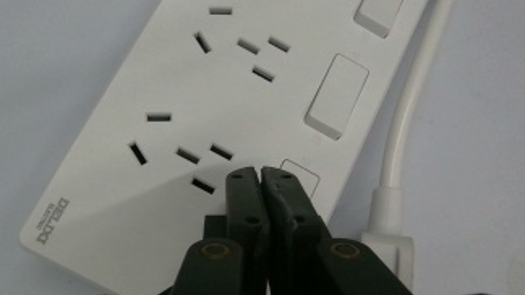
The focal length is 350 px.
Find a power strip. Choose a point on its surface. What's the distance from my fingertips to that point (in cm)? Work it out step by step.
Where the fingertips would meet: pixel (265, 218), depth ≈ 11.4 cm
Power strip: pixel (250, 85), depth ≈ 12.0 cm
Ahead = object depth - fingertip depth = 12.0 - 11.4 = 0.6 cm
Right of the fingertips ≈ -0.4 cm
Down from the fingertips ≈ -4.5 cm
Straight-line distance = √(ahead² + right² + down²) = √(0.6² + (-0.4)² + (-4.5)²) = 4.6 cm
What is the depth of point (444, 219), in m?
0.147
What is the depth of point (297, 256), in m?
0.076
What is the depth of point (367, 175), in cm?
14.4
